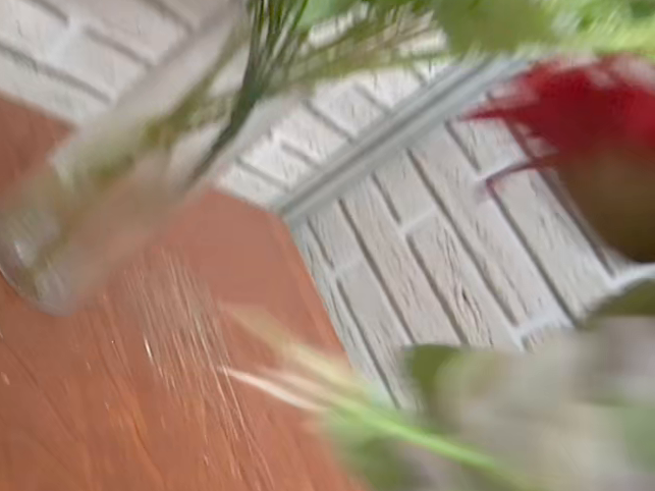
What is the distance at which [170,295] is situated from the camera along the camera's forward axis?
546mm

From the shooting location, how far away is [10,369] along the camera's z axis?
0.356 metres

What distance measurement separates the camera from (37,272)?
1.284 ft

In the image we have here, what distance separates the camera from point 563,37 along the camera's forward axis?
14.74 inches

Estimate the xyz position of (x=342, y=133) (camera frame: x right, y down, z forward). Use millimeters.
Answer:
(6, -119, 852)

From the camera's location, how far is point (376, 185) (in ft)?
2.889

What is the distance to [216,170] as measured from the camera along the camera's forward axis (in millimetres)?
392

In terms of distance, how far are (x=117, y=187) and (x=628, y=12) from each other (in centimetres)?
25.0

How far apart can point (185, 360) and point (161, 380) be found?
45 mm

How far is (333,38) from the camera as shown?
38.7 centimetres

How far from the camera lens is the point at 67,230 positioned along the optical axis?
15.13 inches

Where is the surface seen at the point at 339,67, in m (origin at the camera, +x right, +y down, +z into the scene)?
(0.001, -0.084, 0.377)

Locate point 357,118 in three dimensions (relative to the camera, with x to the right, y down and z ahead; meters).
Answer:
(0.021, -0.133, 0.840)

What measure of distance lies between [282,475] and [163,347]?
0.139m

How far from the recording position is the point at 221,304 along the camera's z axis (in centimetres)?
61.4
